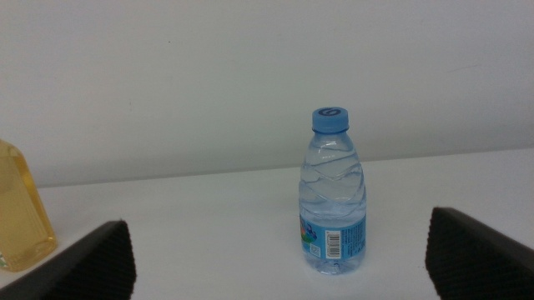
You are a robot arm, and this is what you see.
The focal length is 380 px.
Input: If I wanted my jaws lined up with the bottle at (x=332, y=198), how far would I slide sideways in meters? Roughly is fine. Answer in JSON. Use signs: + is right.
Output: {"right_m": 0.05}
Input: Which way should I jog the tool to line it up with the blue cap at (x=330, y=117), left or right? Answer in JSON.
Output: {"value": "right"}
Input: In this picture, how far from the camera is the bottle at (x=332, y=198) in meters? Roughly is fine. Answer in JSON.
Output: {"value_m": 0.33}
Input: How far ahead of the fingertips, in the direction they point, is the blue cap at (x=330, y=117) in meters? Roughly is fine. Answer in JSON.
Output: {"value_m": 0.20}
